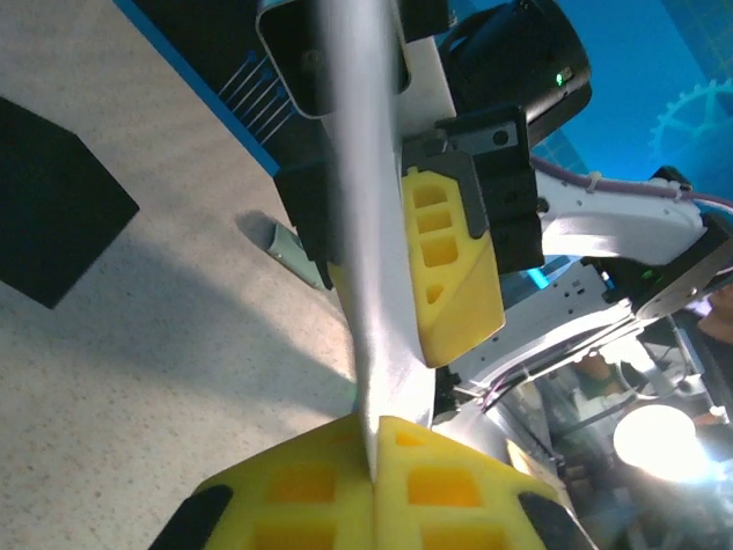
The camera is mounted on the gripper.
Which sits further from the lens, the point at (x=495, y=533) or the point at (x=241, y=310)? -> the point at (x=241, y=310)
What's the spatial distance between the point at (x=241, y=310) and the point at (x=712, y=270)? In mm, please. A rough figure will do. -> 479 mm
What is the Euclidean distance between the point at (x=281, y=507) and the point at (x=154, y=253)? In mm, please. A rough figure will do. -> 481 mm
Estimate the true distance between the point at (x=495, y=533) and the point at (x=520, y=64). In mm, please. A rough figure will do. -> 218 mm
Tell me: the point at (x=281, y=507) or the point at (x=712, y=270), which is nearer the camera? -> the point at (x=281, y=507)
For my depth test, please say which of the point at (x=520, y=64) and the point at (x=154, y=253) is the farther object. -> the point at (x=154, y=253)
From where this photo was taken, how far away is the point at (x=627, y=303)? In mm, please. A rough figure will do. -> 441 mm
